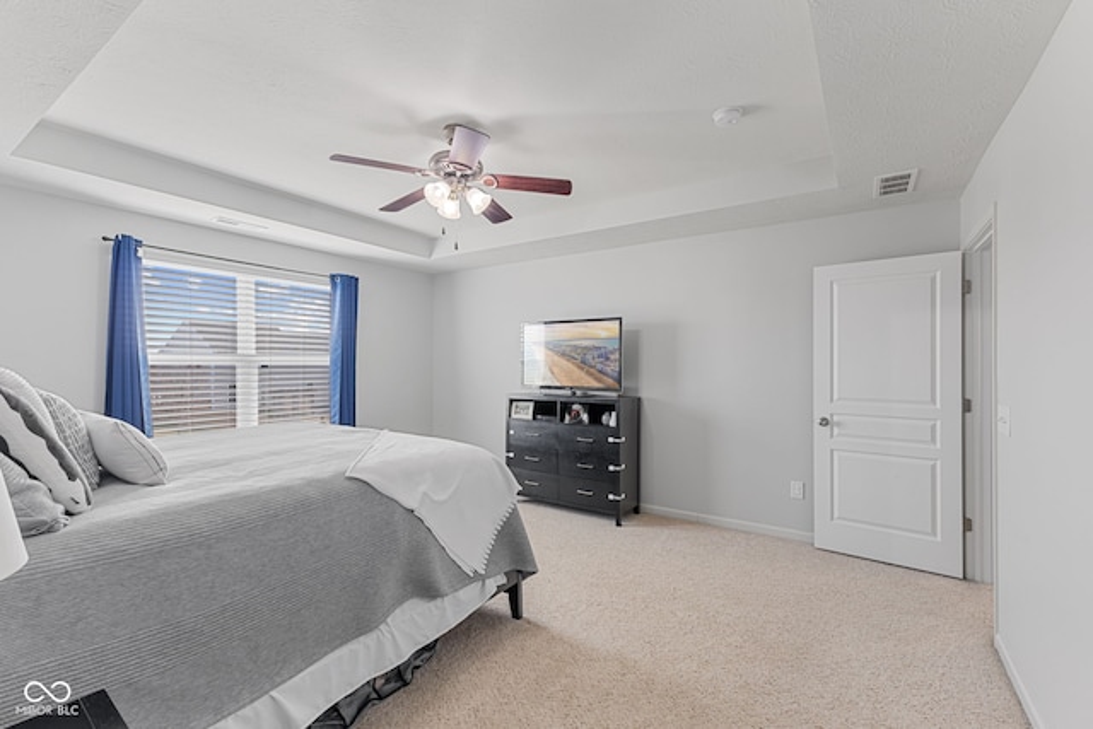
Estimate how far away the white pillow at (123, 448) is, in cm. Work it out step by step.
Opposite edges: (79, 414), (168, 467)
True size ~ 35.3 cm
Size in the image = sqrt((168 - 79)**2 + (467 - 414)**2) = 104 px
Focal length ~ 520 px
Depth = focal length * true size / size in the image = 520 * 35.3 / 104 = 176.5 cm
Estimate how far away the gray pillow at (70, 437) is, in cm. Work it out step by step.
Opposite edges: (51, 392), (96, 488)
True size ~ 34.6 cm
Size in the image = sqrt((96 - 51)**2 + (488 - 392)**2) = 106 px
Depth = focal length * true size / size in the image = 520 * 34.6 / 106 = 169.7 cm
